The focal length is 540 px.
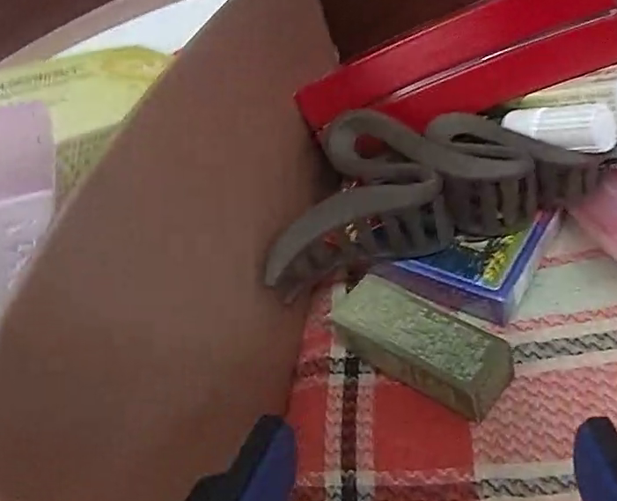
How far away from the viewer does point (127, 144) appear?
134mm

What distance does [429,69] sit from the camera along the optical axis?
0.647 feet

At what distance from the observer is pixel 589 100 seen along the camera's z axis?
17.1 centimetres

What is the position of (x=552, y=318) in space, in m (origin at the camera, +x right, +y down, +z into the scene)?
(0.089, 0.025, 0.186)

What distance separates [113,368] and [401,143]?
0.126m

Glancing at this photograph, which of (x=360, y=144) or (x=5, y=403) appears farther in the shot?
(x=360, y=144)

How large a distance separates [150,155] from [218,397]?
0.073 m

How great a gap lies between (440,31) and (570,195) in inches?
3.11

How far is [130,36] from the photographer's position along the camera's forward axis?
26.8 cm

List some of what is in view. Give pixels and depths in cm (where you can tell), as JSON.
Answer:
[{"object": "green bar", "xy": [424, 346], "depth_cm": 17.6}, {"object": "yellow-green carton", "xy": [23, 90]}, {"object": "red case", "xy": [472, 43], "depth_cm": 18.8}, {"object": "cardboard box", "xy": [155, 276], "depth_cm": 14.0}, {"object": "lilac case", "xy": [10, 205]}]

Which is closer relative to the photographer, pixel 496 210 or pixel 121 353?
pixel 121 353

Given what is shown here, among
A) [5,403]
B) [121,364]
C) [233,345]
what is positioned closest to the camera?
[5,403]

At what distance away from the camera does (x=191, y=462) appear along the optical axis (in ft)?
0.467

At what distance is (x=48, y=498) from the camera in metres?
0.096

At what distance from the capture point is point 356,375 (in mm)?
201

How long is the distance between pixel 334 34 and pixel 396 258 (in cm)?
14.1

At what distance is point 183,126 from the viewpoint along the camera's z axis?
155mm

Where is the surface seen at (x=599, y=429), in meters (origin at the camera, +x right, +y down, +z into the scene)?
(0.056, 0.035, 0.092)
